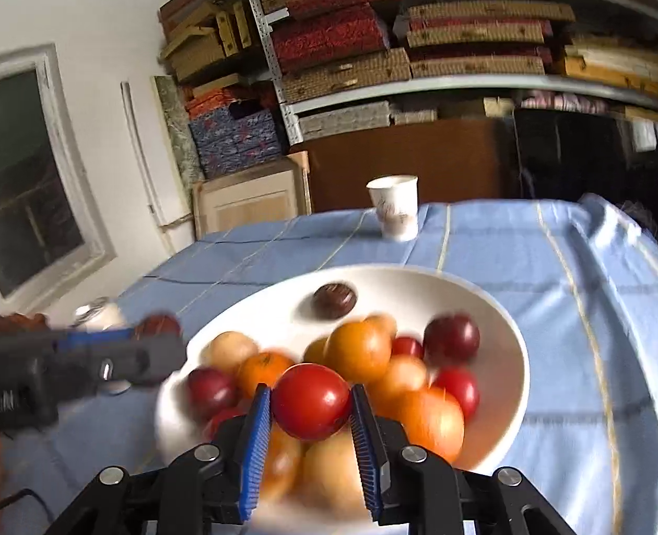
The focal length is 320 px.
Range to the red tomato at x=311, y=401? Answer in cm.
Around 10.4 cm.
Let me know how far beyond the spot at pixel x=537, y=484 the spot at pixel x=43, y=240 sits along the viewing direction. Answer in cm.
Close to 86.1 cm.
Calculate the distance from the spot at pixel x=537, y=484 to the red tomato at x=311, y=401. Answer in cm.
approx 14.2 cm
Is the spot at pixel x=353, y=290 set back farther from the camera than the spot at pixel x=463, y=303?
yes
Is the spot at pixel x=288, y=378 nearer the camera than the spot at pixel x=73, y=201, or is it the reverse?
That's the spot at pixel x=288, y=378.
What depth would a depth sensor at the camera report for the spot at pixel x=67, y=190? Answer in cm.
Looks like 105.1 cm.
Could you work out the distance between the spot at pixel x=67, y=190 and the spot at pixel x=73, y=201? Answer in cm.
Just about 6.7 cm.
